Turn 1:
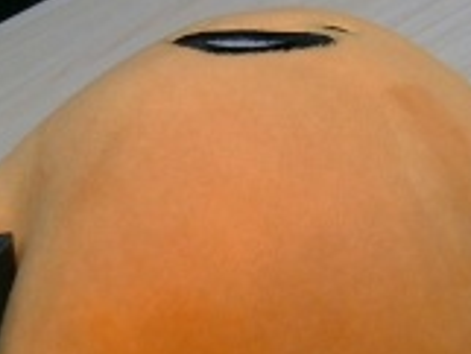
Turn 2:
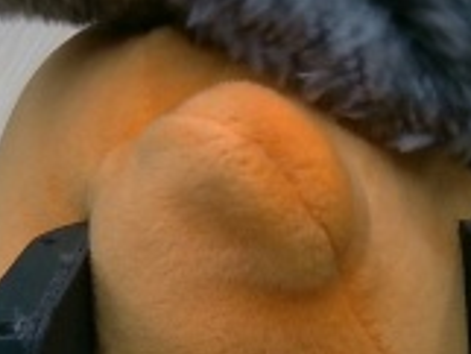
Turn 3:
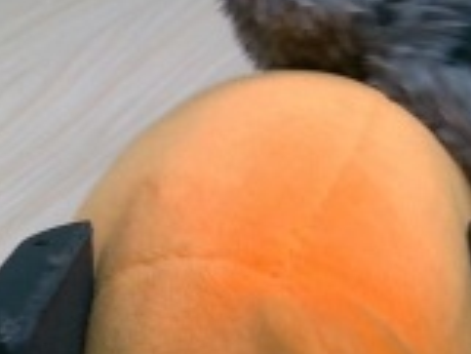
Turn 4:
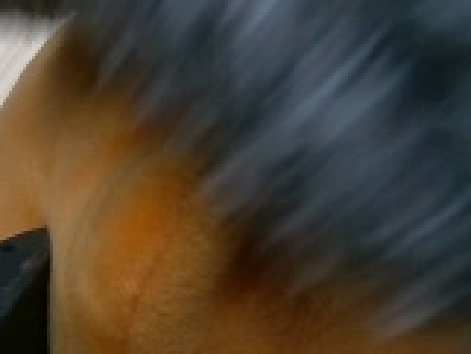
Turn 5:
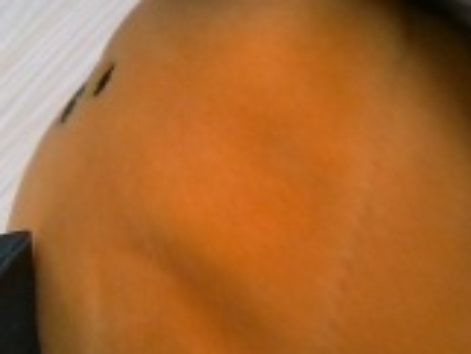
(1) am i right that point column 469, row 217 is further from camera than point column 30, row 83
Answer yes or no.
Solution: No.
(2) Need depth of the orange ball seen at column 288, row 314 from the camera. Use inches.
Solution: 2.6 inches.
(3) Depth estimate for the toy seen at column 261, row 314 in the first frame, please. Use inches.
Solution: Somewhere near 2.8 inches.
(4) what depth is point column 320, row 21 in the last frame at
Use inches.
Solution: Its depth is about 2.8 inches.
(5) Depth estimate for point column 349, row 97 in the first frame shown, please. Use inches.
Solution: 3.4 inches from the camera.
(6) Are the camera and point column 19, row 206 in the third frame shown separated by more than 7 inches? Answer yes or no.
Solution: Yes.
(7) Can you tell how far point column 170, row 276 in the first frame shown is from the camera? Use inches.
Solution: It's about 2.8 inches away.
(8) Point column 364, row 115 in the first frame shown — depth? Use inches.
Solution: Approximately 3.4 inches.
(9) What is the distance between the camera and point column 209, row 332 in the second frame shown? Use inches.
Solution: I'd say 2.9 inches.
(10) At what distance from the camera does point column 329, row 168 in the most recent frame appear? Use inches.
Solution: It's 2.7 inches away.
